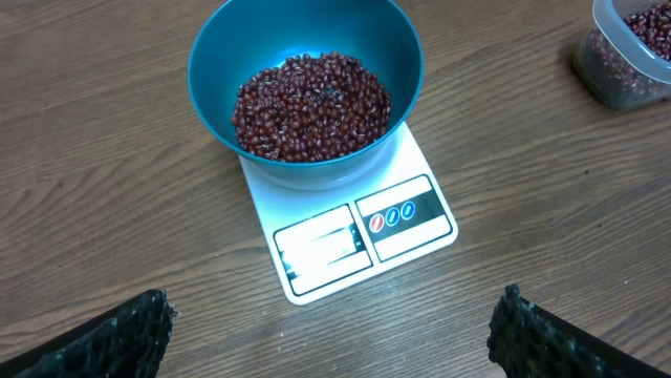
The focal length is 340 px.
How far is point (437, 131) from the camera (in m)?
0.335
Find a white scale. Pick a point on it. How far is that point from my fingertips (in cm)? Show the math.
Where the fingertips would meet: at (333, 310), depth ~ 9.5 cm
White scale: at (346, 231), depth ~ 28.3 cm
Ahead = object depth - fingertip depth = 28.3 - 9.5 = 18.8 cm
Right of the fingertips ~ 0.9 cm
Down from the fingertips ~ 0.1 cm
Straight-line distance = sqrt(ahead**2 + right**2 + down**2) = sqrt(18.8**2 + 0.9**2 + 0.1**2) = 18.8 cm
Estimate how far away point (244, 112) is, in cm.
28.4
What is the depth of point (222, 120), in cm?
26.7
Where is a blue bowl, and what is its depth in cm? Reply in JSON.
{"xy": [257, 32], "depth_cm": 29.0}
